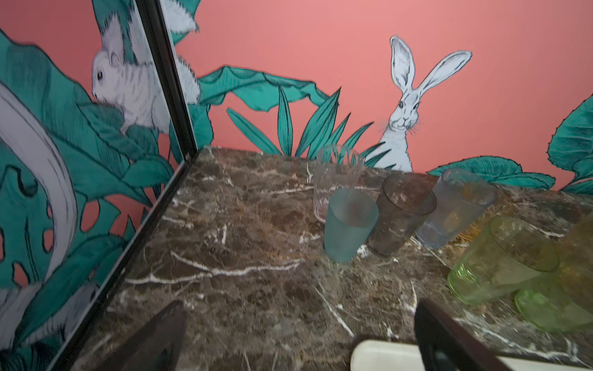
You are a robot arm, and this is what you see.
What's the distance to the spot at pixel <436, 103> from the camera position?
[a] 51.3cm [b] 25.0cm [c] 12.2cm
a
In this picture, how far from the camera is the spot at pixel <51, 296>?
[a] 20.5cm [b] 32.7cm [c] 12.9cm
b
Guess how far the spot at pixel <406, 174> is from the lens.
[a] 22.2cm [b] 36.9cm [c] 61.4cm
c
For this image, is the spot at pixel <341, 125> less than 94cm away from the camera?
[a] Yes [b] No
a
